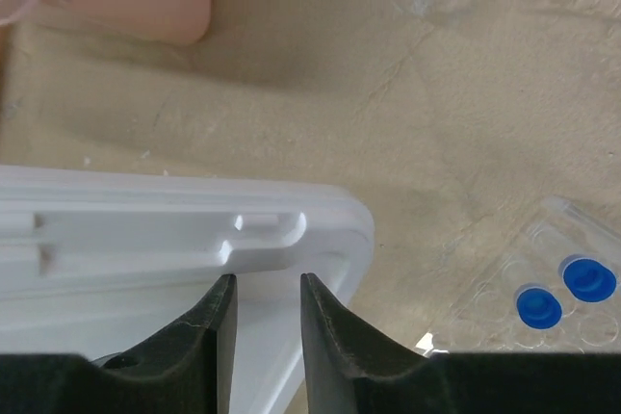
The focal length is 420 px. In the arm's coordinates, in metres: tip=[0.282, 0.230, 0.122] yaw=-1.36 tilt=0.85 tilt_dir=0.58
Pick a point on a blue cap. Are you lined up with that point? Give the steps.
Blue cap: at (538, 303)
Where the gripper would land if it went straight down: (268, 280)
Gap right in the picture ≈ 0.090 m
Gap up in the picture ≈ -0.007 m
Picture right, in the arm's axes = (cos(yaw), sin(yaw)) = (cos(-1.36), sin(-1.36)) = (0.209, -0.978)
Picture up, in the arm's axes = (-sin(yaw), cos(yaw)) = (0.978, 0.209)
Move = gap right * picture right + gap up * picture up = 0.090 * (0.209, -0.978) + (-0.007) * (0.978, 0.209) = (0.012, -0.089) m
Goal = tip + move = (0.282, 0.230) + (0.012, -0.089) = (0.294, 0.141) m
Distance to move = sqrt(0.012^2 + (-0.089)^2) = 0.090 m
Lined up (within 0.02 m)? 0.090 >= 0.02, so no
